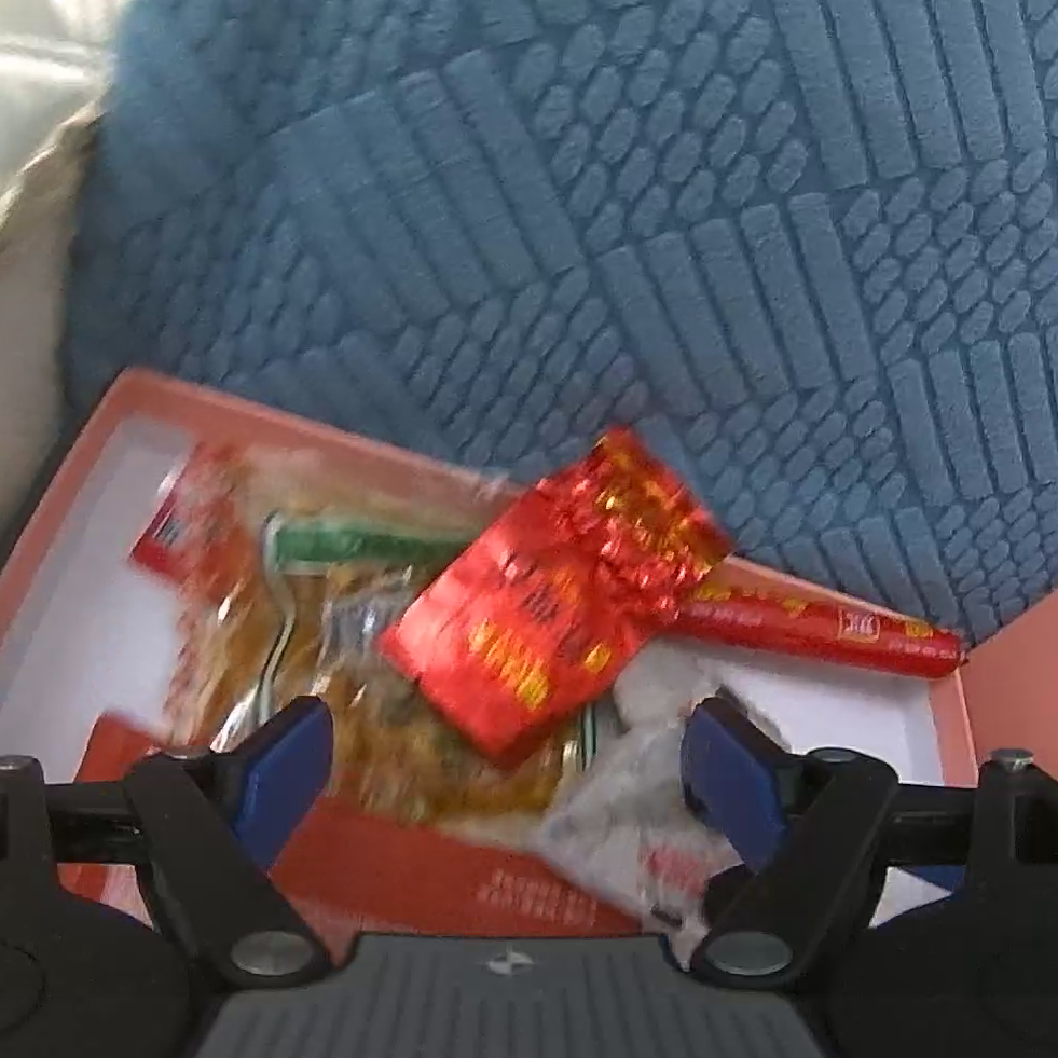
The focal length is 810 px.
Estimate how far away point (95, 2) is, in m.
0.124
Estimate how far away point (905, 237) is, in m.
0.173
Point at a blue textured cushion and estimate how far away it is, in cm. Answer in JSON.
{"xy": [931, 191], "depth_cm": 16.2}
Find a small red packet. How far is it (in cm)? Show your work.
Location: (589, 565)
Opposite edges: (491, 526), (625, 662)
Size in pixels = sqrt((625 - 491)^2 + (662 - 526)^2) = 191 px
Real size: about 5.2 cm
Depth = focal length * real size / size in pixels = 810 * 5.2 / 191 = 22.1 cm
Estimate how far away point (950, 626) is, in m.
0.274
